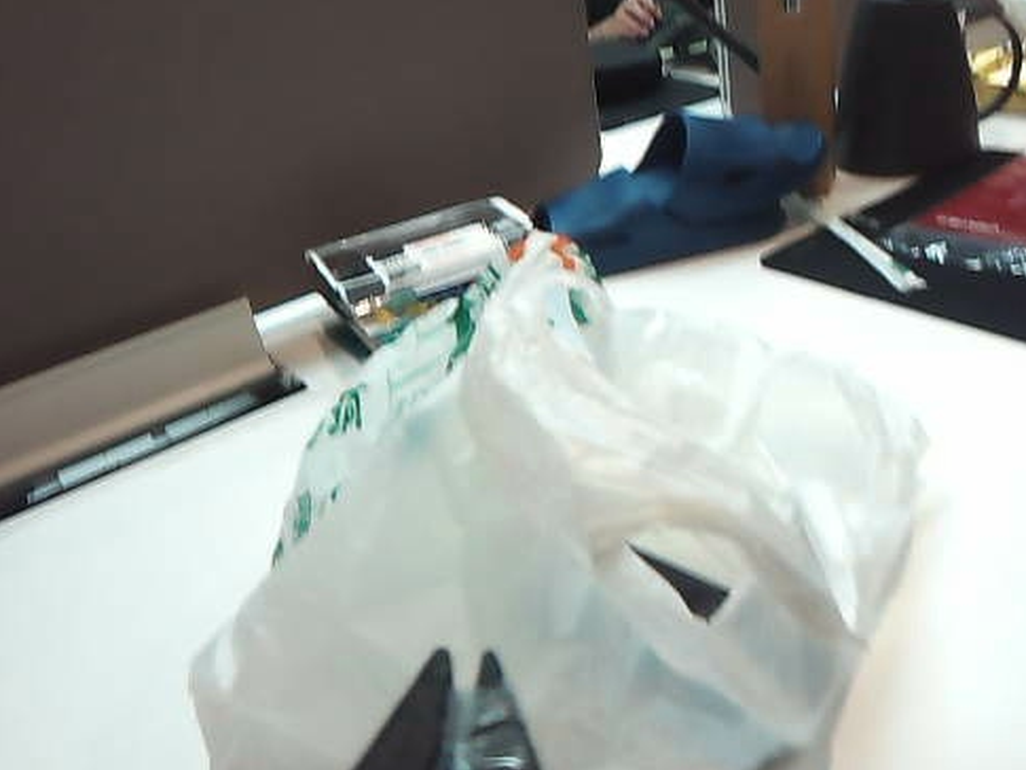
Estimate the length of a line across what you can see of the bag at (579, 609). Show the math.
Actual size ≈ 23.5 cm
Edge pixels: (299, 483), (821, 718)
Size in pixels = √((821 - 299)² + (718 - 483)²) = 572 px
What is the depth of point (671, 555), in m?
0.502
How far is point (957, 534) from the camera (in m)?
0.505
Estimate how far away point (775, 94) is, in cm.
95.4
